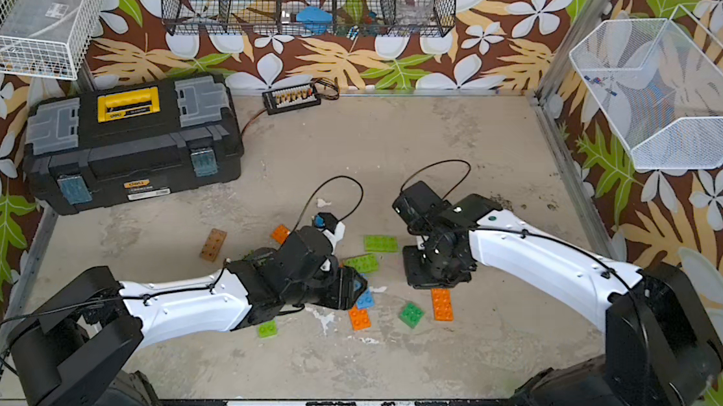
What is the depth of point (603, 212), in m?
1.056
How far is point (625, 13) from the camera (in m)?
0.973
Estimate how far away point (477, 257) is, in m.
0.608
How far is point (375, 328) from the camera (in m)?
0.864
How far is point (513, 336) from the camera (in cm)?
85.5
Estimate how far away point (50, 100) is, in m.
0.979
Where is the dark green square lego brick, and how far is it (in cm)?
(410, 314), 86.3 cm
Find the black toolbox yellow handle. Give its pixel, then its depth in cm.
(102, 146), 90.4 cm
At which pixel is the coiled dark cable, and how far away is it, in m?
(313, 82), 1.238 m
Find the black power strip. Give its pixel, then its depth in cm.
(305, 96), 120.7 cm
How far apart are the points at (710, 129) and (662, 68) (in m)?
0.149
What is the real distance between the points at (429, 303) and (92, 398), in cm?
62.6
